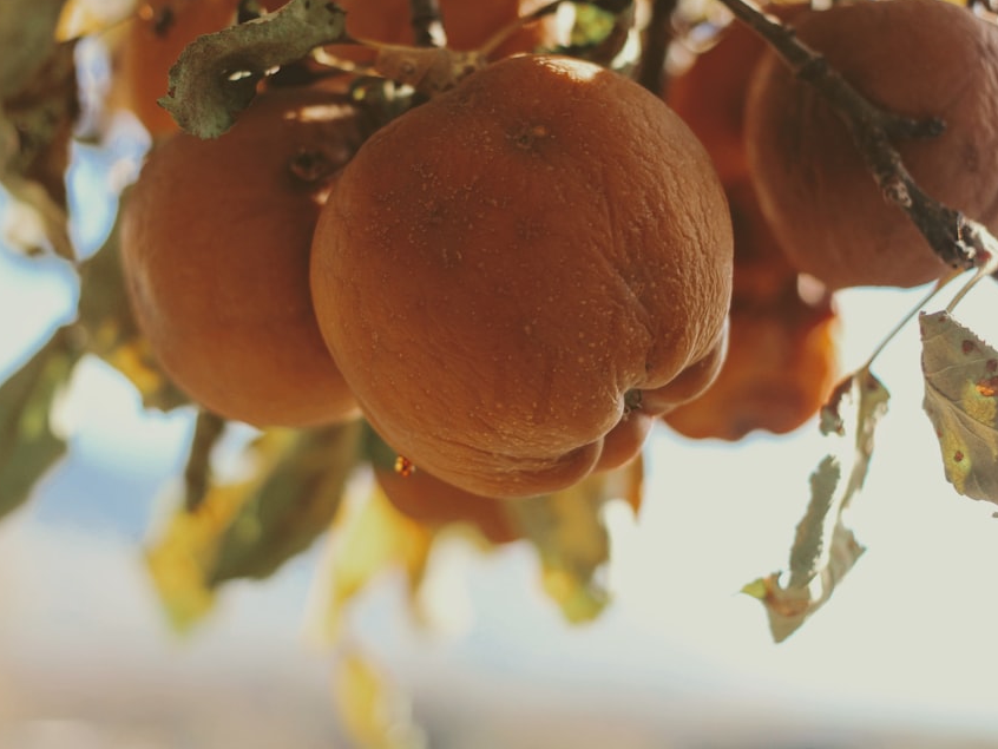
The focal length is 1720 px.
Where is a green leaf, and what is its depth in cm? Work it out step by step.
Pixel: (826, 508)
Opposite edges: (780, 641), (872, 376)
Size in pixels = √((872 − 780)² + (641 − 376)²) = 281 px
Actual size ≈ 5.3 cm
Distance = focal length × actual size / size in pixels = 1720 × 5.3 / 281 = 32.4 cm
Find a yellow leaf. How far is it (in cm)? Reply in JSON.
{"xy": [990, 432], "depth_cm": 30.0}
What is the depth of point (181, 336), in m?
0.343
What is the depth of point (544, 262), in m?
0.285
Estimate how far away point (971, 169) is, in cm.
34.0
